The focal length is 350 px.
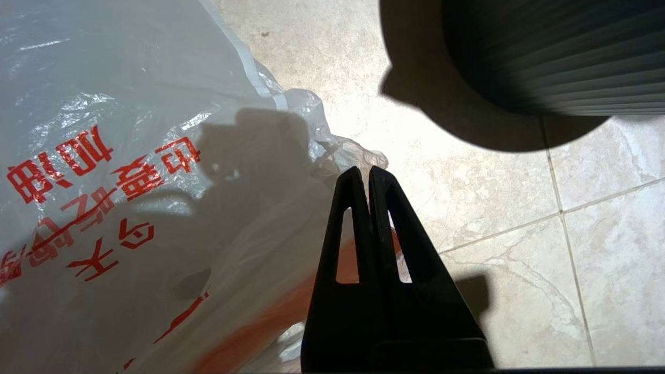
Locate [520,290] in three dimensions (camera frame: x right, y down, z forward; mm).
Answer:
(194, 107, 359)

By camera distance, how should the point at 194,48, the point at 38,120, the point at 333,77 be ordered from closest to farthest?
the point at 38,120, the point at 194,48, the point at 333,77

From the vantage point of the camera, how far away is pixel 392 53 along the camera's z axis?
1.059 ft

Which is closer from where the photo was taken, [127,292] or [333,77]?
[127,292]

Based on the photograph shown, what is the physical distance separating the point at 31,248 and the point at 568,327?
46.2 cm

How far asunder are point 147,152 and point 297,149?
0.09m

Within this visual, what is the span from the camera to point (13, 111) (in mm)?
172

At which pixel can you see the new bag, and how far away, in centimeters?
(126, 184), 20.1 centimeters

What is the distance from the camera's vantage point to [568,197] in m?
0.35

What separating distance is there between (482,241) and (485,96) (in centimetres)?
14.2

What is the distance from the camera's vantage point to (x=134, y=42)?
20.4cm

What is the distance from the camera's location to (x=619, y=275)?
1.189ft

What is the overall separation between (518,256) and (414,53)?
0.744ft

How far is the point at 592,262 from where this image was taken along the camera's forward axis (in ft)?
1.18

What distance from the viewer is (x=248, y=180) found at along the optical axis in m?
0.23

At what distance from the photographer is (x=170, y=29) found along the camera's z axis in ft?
0.72

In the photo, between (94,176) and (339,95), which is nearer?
(94,176)

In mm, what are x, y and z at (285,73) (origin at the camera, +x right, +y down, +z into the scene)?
(-43, -103, 318)
